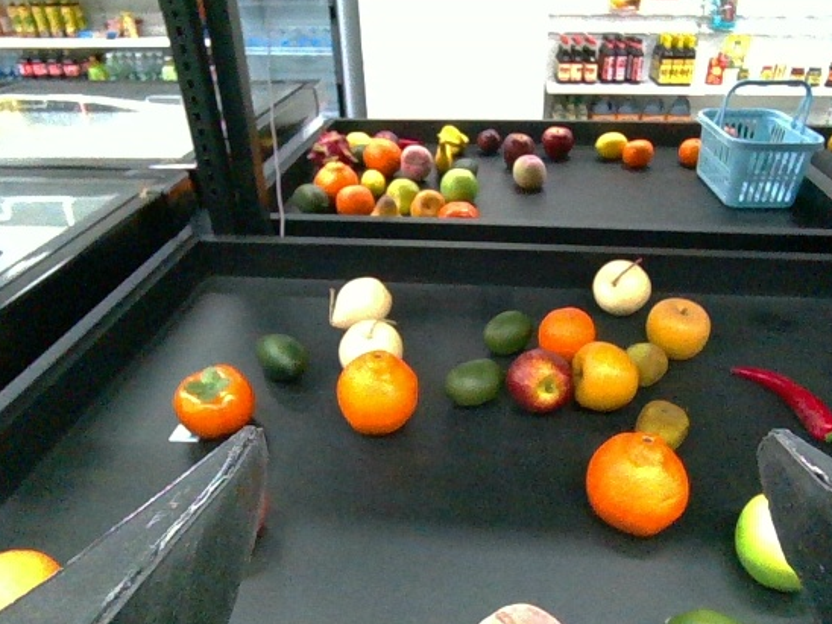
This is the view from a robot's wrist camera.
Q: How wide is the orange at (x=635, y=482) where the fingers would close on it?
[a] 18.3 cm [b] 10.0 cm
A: b
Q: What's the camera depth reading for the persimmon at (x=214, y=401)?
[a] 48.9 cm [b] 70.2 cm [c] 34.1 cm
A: b
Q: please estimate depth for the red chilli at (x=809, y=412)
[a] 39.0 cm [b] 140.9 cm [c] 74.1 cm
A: c
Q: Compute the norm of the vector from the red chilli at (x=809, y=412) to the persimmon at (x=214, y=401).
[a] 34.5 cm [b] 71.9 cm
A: b
